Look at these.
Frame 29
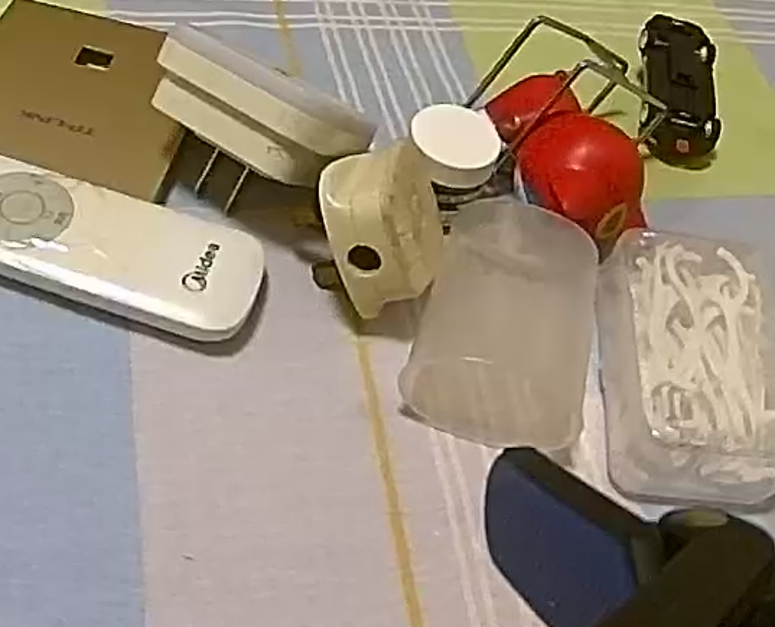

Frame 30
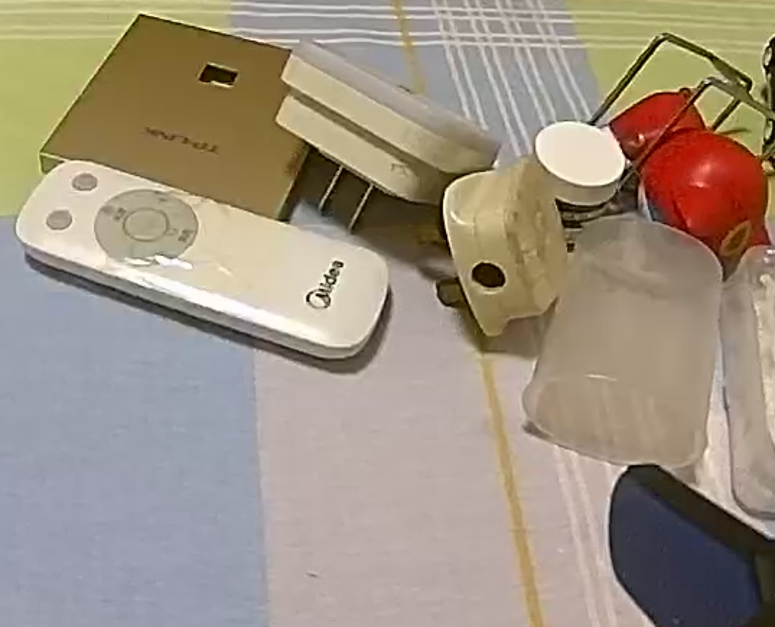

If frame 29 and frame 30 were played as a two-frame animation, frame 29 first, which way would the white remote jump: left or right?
Right.
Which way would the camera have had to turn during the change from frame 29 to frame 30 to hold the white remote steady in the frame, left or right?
Right.
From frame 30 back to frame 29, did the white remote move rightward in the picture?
No.
